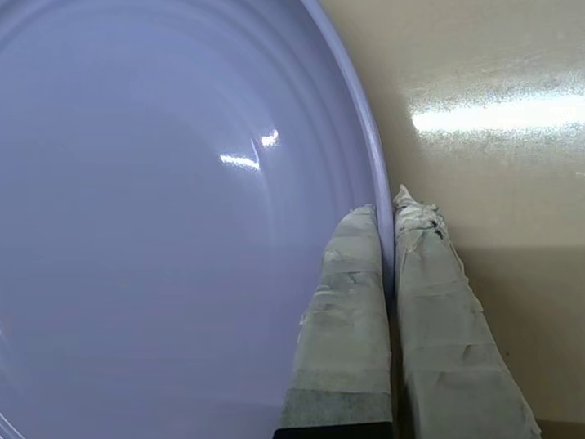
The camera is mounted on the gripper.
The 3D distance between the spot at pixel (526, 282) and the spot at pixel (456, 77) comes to 2.2 inches.
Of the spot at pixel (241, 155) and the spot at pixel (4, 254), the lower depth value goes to the spot at pixel (241, 155).
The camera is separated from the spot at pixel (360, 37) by 5.6 inches.
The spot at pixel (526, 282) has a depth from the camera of 5.0 inches.
